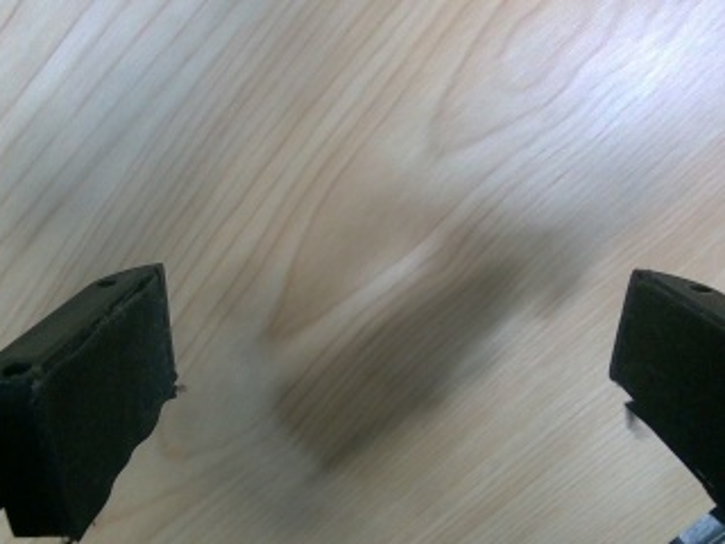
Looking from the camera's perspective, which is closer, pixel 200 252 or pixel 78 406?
pixel 78 406

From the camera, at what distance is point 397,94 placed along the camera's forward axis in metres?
0.107

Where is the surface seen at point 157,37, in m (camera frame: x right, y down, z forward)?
(-0.043, -0.049, 0.101)

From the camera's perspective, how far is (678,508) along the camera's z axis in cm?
13.8

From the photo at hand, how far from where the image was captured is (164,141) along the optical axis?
10.6 centimetres

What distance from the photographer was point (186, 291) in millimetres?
114

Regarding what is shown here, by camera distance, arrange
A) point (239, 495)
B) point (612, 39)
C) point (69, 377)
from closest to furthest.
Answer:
point (69, 377) → point (612, 39) → point (239, 495)

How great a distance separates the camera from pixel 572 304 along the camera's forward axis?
0.121 meters

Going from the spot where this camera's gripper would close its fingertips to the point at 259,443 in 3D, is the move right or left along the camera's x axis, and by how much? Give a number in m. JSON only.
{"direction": "left", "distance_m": 0.032}

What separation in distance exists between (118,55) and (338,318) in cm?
7.5

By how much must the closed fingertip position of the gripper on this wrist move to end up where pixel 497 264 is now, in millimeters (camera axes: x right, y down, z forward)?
(26, -9, 3)

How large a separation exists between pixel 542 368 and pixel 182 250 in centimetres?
9.2

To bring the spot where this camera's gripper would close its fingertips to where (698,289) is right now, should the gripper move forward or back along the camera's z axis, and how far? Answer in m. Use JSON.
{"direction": "back", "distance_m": 0.032}

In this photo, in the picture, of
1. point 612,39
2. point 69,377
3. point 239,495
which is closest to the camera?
point 69,377

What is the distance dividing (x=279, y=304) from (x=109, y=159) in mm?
50

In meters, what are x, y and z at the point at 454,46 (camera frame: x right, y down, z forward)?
(0.019, -0.048, 0.105)

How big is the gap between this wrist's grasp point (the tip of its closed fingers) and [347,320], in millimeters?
11

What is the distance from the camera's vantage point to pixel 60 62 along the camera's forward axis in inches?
3.99

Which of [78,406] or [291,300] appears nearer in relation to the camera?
[78,406]

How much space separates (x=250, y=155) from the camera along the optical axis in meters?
0.108

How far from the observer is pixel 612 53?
0.107 meters

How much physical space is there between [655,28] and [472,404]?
0.310 feet

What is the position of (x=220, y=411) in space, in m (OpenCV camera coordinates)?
(-0.036, 0.035, 0.122)

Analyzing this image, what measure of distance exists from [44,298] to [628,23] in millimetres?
145

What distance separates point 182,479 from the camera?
12.6 centimetres

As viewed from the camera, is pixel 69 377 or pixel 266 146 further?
pixel 266 146

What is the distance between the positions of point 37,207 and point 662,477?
0.172 meters
